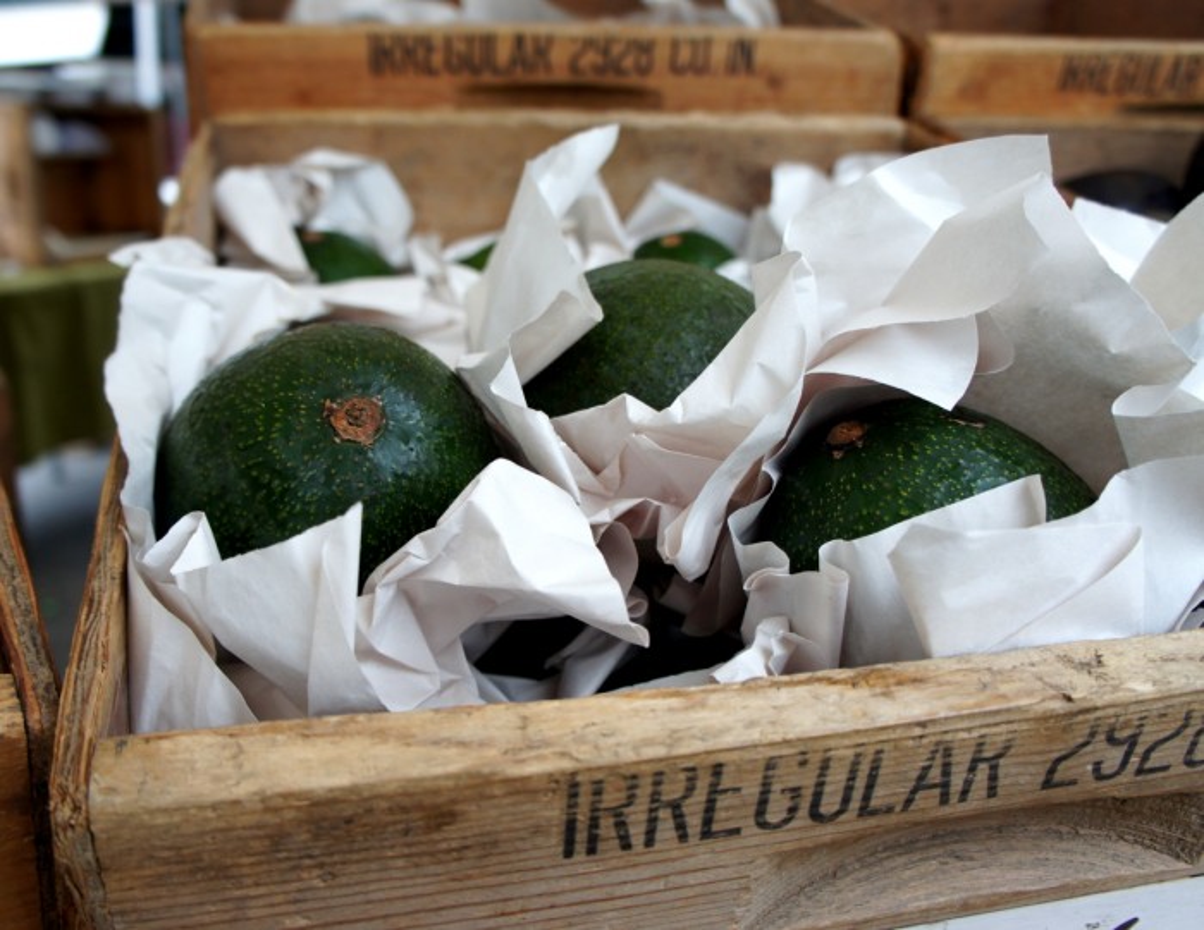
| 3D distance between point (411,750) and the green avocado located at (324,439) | 11.6 cm. |
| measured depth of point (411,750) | 43.9 cm. |
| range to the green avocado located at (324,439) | 51.5 cm. |
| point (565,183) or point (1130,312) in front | Point (1130,312). |
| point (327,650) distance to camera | 47.9 cm. |
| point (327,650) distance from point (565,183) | 23.9 cm. |
